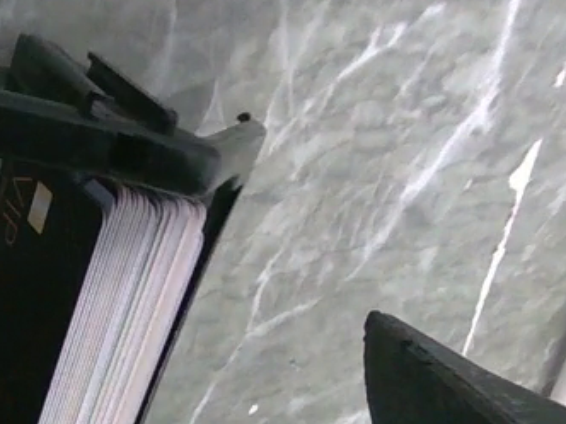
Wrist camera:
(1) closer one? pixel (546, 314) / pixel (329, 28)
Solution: pixel (329, 28)
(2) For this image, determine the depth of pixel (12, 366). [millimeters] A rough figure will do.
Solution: 171
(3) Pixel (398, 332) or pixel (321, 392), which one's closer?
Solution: pixel (398, 332)
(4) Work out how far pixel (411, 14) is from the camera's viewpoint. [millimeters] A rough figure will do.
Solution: 240
